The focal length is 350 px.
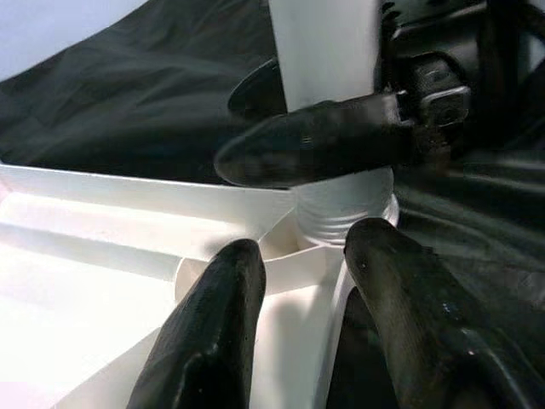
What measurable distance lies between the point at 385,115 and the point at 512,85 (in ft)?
0.14

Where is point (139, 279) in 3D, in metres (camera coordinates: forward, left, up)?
(0.208, 0.082, -0.045)

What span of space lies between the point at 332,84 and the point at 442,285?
0.07 meters

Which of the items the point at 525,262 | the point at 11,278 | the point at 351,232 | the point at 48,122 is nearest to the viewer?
the point at 351,232

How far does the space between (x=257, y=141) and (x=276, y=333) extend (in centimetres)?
9.5

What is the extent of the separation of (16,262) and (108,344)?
0.11m

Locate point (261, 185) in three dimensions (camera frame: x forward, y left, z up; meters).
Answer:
(0.119, 0.005, 0.006)

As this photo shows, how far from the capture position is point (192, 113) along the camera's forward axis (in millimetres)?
322

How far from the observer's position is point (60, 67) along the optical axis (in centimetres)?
47.2

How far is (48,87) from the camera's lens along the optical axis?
0.44 metres

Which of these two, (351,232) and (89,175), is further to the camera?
(89,175)

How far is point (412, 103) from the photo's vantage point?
10.4 centimetres

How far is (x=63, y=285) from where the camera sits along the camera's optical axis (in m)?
0.22

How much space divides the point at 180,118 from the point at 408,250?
28.7cm

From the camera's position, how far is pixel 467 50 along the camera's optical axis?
10.6cm

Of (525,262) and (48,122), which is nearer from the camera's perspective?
(525,262)

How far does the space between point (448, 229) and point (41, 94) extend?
0.48m

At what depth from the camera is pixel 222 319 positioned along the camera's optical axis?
6.4 cm

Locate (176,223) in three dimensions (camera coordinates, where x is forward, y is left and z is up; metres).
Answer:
(0.227, 0.065, -0.013)

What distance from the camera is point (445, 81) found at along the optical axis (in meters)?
0.10

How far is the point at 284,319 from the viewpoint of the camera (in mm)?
167

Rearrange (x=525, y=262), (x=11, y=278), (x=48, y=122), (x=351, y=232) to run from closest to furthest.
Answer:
(x=351, y=232) → (x=525, y=262) → (x=11, y=278) → (x=48, y=122)

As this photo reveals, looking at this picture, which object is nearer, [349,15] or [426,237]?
[349,15]
